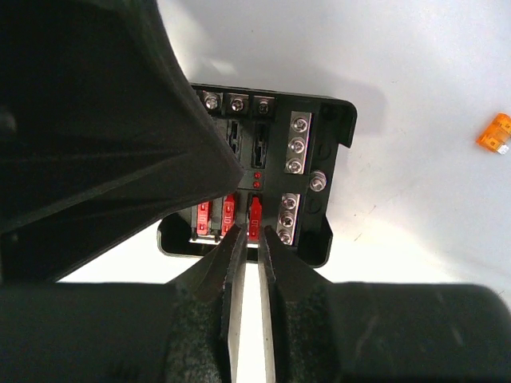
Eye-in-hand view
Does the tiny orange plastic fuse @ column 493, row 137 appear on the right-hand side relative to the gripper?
Yes
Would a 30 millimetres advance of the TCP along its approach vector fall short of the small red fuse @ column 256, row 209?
No
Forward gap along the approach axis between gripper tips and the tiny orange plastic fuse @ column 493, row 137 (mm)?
Around 54 millimetres
